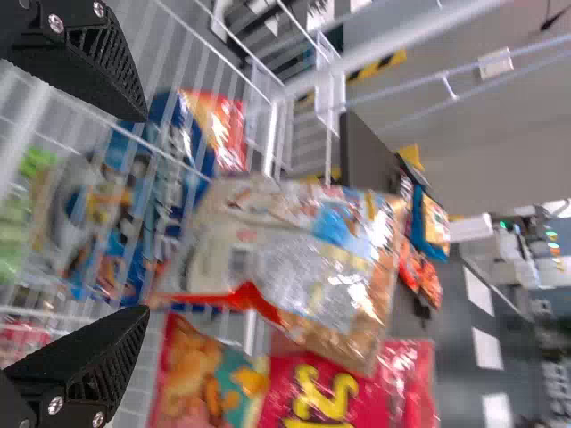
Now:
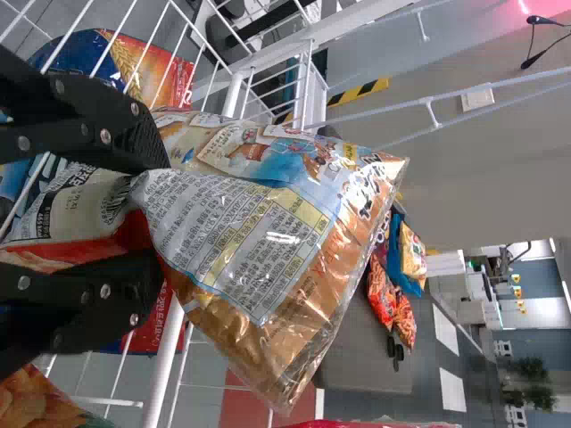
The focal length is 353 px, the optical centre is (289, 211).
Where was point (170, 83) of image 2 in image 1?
[229, 124]
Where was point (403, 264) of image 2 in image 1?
[426, 232]
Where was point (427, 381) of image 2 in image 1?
[459, 340]
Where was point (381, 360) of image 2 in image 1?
[408, 320]
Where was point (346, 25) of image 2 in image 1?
[356, 62]
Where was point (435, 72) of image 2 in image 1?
[453, 41]
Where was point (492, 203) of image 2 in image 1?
[514, 168]
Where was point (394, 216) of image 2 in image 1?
[416, 188]
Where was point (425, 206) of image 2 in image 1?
[447, 175]
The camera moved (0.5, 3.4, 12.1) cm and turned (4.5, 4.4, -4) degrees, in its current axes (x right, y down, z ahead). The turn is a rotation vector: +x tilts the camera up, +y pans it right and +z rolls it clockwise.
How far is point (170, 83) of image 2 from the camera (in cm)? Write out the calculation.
In image 1: (229, 124)
Lens distortion: small
With the camera's turn undone = (229, 124) rotated by (-4.5, -4.4, 4) degrees = (207, 147)
Shift in y = 147 - 83 = 64 px
Pixels from centre = 147 - 211 = -64 px
Depth = (focal length × move down - pixels from centre × move ahead) / shift = (353 × 3.4 - (-64) × 12.1) / 64 = (1200.2 - (-774.4)) / 64 = 1974.6 / 64 = 30.9 cm
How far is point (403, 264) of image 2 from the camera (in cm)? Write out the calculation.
In image 1: (426, 232)
Lens distortion: small
With the camera's turn undone = (426, 232) rotated by (-4.5, -4.4, 4) degrees = (394, 268)
Shift in x = 394 - 403 = -9 px, too small to triangulate
Estimated depth ≈ 121.6 cm
